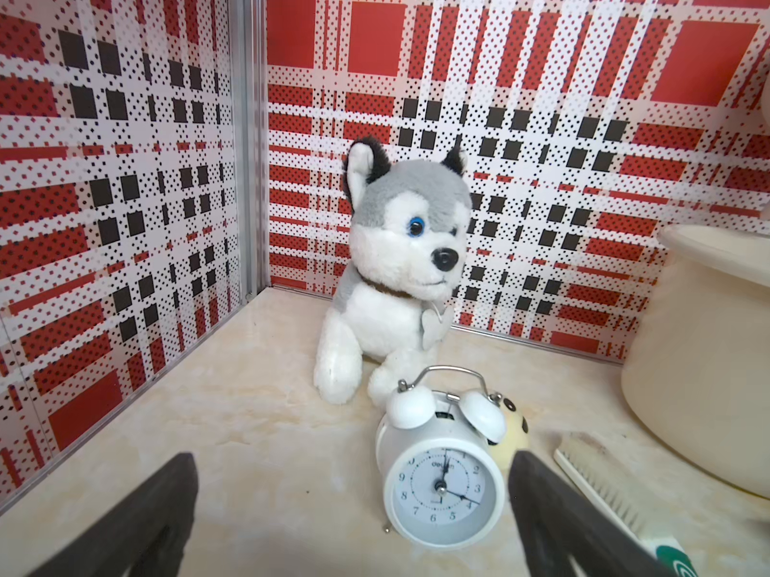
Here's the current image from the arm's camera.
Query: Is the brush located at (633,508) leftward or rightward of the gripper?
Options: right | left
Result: right
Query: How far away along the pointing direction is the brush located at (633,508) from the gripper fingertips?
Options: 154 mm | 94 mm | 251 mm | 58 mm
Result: 94 mm
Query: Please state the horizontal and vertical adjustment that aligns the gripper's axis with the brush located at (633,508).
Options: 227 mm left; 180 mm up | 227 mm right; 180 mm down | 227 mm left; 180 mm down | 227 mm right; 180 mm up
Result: 227 mm right; 180 mm down
